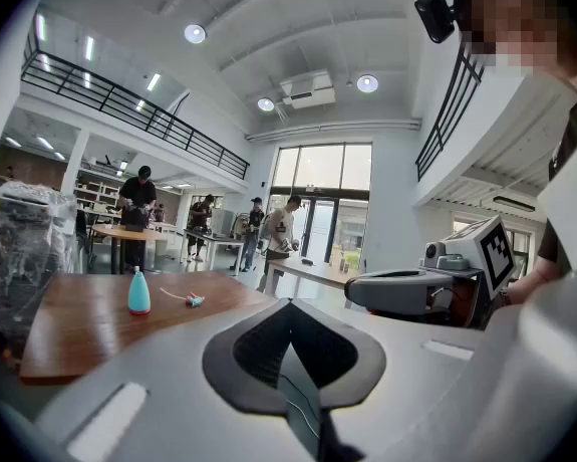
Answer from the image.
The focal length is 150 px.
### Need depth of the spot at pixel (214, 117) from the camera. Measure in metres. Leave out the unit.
4.16

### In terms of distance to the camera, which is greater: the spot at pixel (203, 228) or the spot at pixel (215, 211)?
spot at pixel (215, 211)

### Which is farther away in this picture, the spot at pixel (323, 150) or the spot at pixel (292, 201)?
spot at pixel (323, 150)

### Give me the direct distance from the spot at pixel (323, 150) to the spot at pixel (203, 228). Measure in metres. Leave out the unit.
4.56

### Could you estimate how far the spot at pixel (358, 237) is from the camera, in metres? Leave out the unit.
4.26

